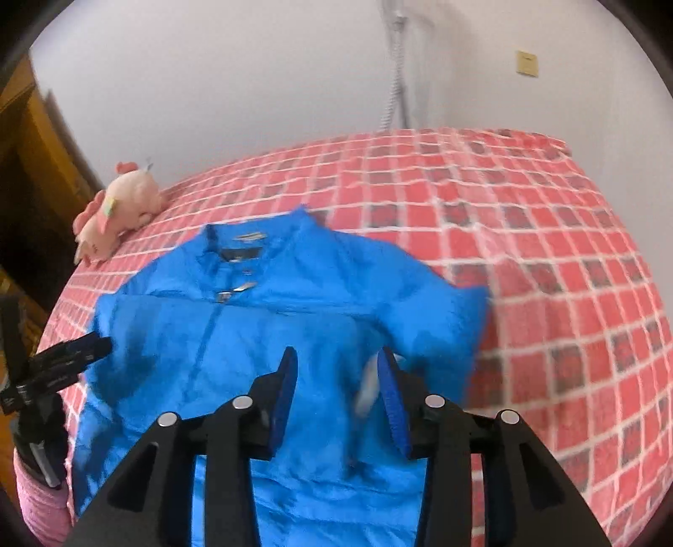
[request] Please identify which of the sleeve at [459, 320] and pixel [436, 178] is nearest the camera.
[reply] sleeve at [459, 320]
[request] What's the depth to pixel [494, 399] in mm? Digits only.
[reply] 163
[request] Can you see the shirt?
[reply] yes
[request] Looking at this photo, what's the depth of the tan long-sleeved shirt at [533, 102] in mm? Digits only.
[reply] can't see any tan long-sleeved shirt
